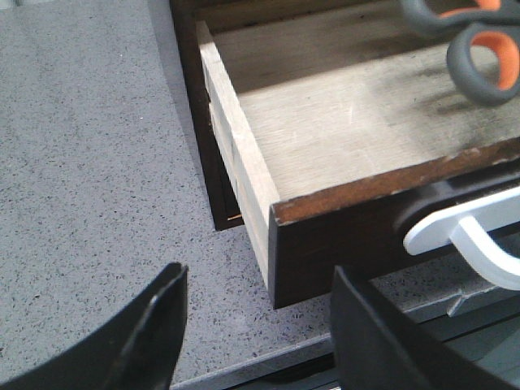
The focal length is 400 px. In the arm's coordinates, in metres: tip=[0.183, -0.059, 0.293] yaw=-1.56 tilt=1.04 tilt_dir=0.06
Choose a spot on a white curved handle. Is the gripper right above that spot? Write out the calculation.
White curved handle: at (471, 236)
Spot straight below the gripper: below the image
Gap right in the image ~ 0.081 m
Gap up in the image ~ 0.036 m
Image right, in the arm's axes = (cos(yaw), sin(yaw)) = (cos(-1.56), sin(-1.56)) = (0.011, -1.000)
Image up, in the arm's axes = (-sin(yaw), cos(yaw)) = (1.000, 0.011)
Move = gap right * image right + gap up * image up = 0.081 * (0.011, -1.000) + 0.036 * (1.000, 0.011) = (0.037, -0.081) m
Goal = tip + move = (0.183, -0.059) + (0.037, -0.081) = (0.220, -0.140) m
Length of the move = sqrt(0.037**2 + (-0.081)**2) = 0.089 m
Lined up (within 0.02 m)? 0.089 >= 0.02, so no
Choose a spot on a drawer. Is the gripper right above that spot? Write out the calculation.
Drawer: at (244, 154)
Spot straight below the gripper: below the image
Gap right in the image ~ -0.009 m
Gap up in the image ~ 0.073 m
Image right, in the arm's axes = (cos(yaw), sin(yaw)) = (cos(-1.56), sin(-1.56)) = (0.011, -1.000)
Image up, in the arm's axes = (-sin(yaw), cos(yaw)) = (1.000, 0.011)
Move = gap right * image right + gap up * image up = -0.009 * (0.011, -1.000) + 0.073 * (1.000, 0.011) = (0.073, 0.010) m
Goal = tip + move = (0.183, -0.059) + (0.073, 0.010) = (0.256, -0.049) m
Length of the move = sqrt(0.073**2 + 0.010**2) = 0.074 m
Lined up (within 0.02 m)? 0.074 >= 0.02, so no
